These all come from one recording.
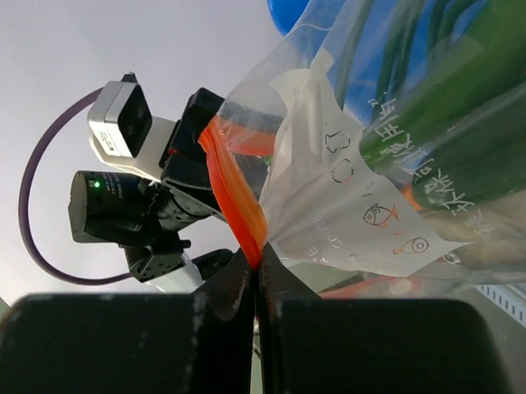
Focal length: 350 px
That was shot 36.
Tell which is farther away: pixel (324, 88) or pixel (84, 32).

pixel (84, 32)

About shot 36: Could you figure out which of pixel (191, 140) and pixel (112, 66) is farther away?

pixel (112, 66)

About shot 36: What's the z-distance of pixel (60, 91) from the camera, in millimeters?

roughly 695 millimeters

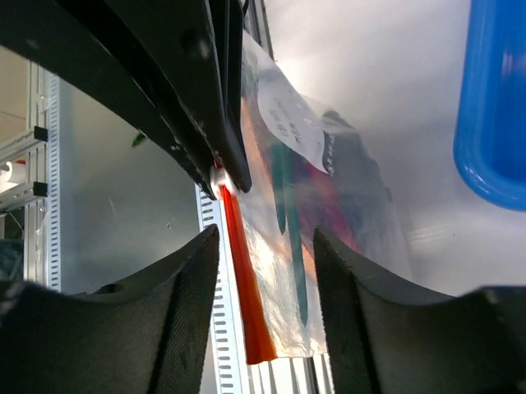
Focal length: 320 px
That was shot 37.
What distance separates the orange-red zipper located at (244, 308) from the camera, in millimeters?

roughly 119 millimeters

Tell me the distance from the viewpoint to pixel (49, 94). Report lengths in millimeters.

roughly 691 millimeters

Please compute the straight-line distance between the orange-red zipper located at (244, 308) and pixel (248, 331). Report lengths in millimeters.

roughly 8 millimeters

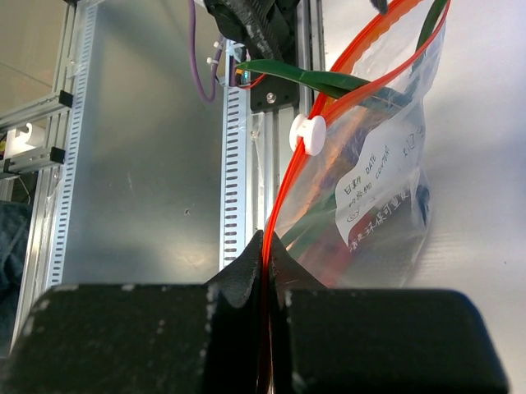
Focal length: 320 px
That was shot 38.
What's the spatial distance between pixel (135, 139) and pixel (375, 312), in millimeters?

roughly 584 millimeters

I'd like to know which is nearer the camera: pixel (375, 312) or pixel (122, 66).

pixel (375, 312)

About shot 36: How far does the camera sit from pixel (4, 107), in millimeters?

roughly 672 millimeters

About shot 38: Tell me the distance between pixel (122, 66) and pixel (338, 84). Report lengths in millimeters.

roughly 602 millimeters

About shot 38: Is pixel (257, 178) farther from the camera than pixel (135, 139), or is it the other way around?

pixel (135, 139)

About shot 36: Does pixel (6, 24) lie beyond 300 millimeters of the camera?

yes

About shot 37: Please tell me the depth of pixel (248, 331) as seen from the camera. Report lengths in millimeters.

roughly 117 millimeters

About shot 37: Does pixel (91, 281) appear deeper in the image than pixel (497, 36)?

yes

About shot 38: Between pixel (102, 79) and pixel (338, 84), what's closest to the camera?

pixel (338, 84)

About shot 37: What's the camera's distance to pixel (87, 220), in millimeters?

roughly 583 millimeters

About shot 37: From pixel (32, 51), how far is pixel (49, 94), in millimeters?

roughly 764 millimeters

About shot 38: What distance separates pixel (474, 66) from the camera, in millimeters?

roughly 347 millimeters

